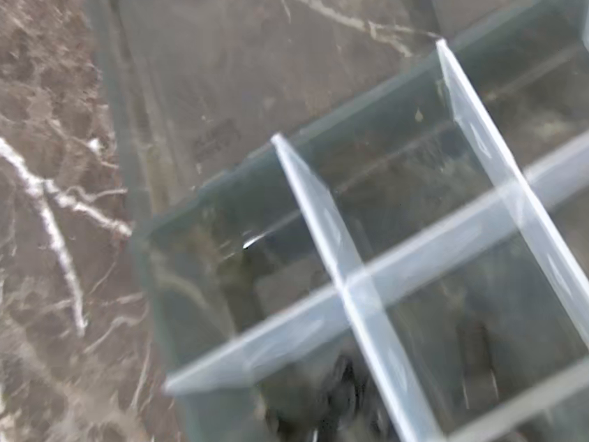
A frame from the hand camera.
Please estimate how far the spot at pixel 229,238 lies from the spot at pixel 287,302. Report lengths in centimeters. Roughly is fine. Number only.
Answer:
4
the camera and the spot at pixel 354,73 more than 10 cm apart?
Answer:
yes
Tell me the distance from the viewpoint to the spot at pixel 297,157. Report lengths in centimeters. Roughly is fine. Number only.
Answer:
21
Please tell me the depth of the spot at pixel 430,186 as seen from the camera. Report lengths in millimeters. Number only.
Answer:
222
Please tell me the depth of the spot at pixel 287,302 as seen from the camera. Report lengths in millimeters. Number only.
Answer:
237
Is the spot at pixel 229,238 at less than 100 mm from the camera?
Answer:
no
